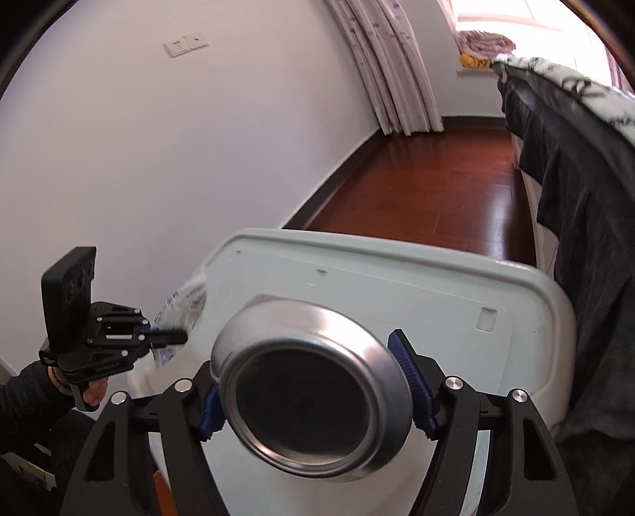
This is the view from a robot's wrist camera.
For pixel (364, 70) and pixel (247, 269), which is farther from the camera? Answer: pixel (364, 70)
Please tell me the depth of pixel (483, 216) as seen from the camera. I need it in m. Answer: 0.756m
What's the depth to pixel (339, 65)? I need it in m. Answer: 1.127m
does pixel (181, 264) sit further than 0.4m away from the lens
Reply YES or NO. Answer: YES
Can you measure pixel (339, 65) to pixel (483, 216)? I need it in m. Answer: 1.277m
Say the depth of pixel (213, 380). I need it in m. Answer: 0.082m
